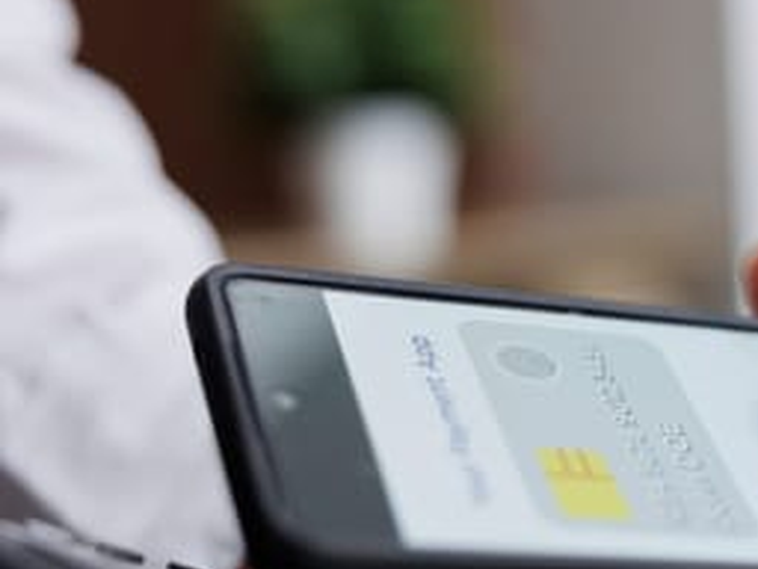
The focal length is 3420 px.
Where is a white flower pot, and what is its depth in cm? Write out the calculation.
Location: (383, 182)
Endpoints: (356, 99), (413, 274)
Span in the image = √((413 − 356)² + (274 − 99)²) = 184 px
Actual span ≈ 11.9 cm
Depth = focal length × actual span / span in the image = 3420 × 11.9 / 184 = 221.2 cm
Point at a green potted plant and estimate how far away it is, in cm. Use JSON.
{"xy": [359, 81], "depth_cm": 223.9}
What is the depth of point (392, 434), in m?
0.912
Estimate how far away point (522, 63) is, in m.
2.516
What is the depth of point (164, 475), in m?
1.117
